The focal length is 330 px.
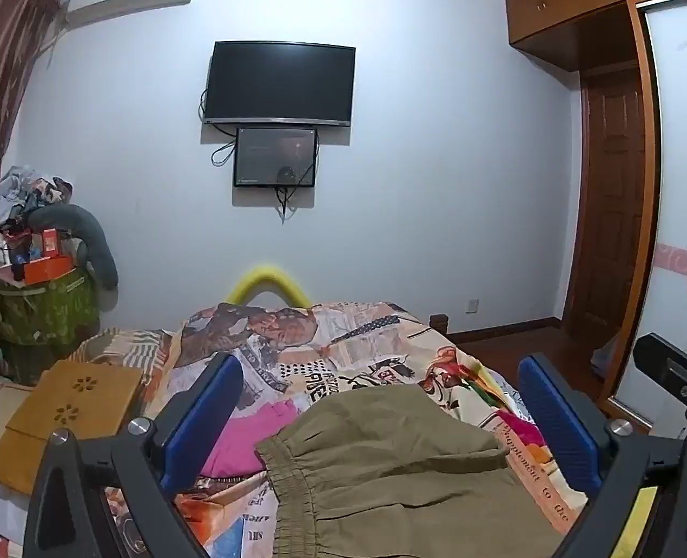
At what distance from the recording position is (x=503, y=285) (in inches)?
81.83

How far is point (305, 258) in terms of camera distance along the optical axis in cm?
173.3

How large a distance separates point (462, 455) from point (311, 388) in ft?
1.18

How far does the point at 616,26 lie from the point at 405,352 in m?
1.96

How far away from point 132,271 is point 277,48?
1361 mm

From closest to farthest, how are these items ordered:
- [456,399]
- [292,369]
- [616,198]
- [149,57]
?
[456,399]
[292,369]
[149,57]
[616,198]

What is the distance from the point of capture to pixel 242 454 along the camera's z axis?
0.54 metres

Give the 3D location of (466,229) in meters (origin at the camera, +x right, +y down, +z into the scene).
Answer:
(0.740, -0.295, 1.895)

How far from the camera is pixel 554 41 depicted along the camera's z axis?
135.2 cm

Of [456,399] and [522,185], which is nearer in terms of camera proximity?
[456,399]

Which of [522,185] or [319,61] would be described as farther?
[522,185]

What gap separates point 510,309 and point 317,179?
5.241 feet

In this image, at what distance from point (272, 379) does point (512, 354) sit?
5.512ft

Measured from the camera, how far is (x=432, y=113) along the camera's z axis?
5.439 feet

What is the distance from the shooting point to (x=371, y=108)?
5.198 feet

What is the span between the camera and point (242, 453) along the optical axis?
53.9 centimetres

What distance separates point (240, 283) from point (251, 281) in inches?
2.40

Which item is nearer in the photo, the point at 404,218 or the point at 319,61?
the point at 319,61

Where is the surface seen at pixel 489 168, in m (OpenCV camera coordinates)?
(0.890, -0.678, 1.822)

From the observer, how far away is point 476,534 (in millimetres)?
297

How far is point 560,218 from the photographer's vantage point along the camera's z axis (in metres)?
2.06

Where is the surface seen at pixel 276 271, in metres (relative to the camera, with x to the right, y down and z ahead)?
(-0.348, -0.037, 1.709)

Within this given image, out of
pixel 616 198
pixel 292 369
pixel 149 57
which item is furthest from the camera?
pixel 616 198
